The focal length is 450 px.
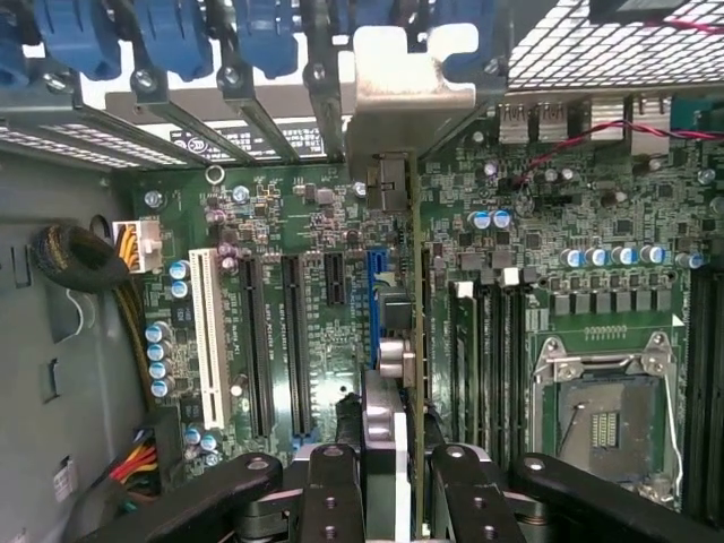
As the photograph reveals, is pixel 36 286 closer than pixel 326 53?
No

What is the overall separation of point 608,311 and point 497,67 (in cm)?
15.9

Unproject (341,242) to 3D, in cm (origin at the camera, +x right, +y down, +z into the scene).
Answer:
(-1.0, -1.7, 21.7)

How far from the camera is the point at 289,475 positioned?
10.1 cm

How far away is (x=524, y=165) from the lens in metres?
0.214

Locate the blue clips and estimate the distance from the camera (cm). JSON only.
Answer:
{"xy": [171, 39], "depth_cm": 9.0}

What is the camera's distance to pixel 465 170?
0.704 ft

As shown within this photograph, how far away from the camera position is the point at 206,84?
0.346ft

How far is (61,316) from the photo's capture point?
169 mm

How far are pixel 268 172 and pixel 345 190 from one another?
0.124 ft

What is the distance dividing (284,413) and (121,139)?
0.145m

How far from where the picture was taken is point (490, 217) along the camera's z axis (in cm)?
21.4

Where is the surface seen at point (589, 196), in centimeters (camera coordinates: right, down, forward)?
(11.3, -4.0, 21.8)

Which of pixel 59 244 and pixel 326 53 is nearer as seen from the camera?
pixel 326 53

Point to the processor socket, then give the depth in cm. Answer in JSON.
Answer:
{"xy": [600, 413], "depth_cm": 22.9}

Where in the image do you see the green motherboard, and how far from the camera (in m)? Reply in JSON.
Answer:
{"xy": [329, 226], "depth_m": 0.216}

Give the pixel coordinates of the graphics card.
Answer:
[390, 341]

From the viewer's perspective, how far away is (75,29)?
3.48 inches

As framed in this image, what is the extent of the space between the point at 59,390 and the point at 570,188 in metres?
0.237

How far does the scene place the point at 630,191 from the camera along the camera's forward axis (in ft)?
0.714

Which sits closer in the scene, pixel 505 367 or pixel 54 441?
pixel 54 441
